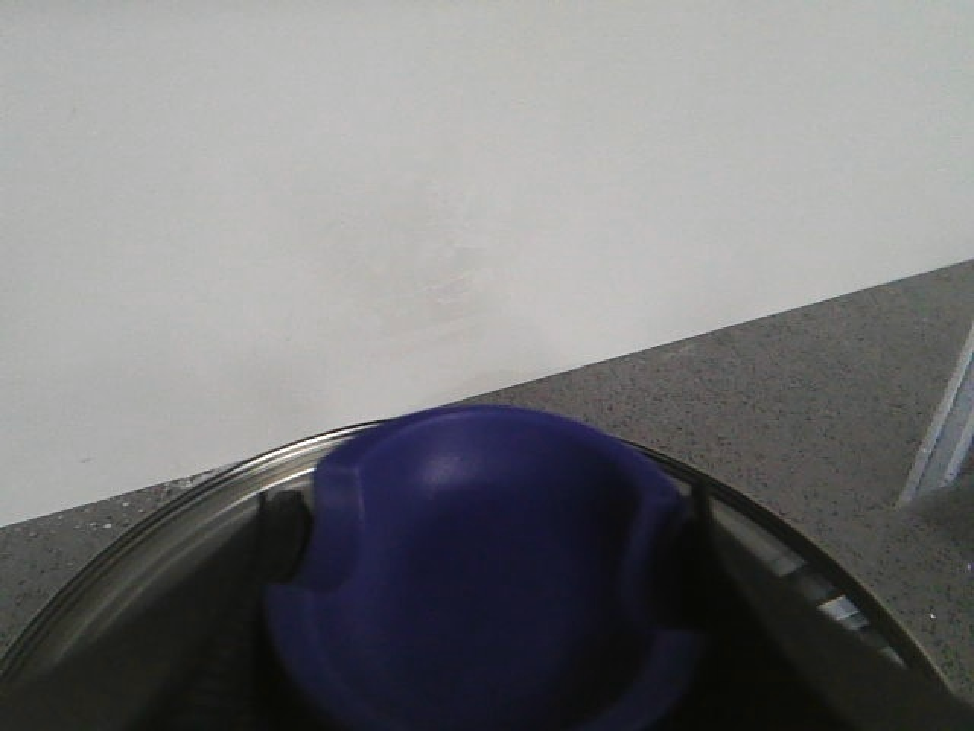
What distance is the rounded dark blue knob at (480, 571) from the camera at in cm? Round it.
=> Around 11 cm
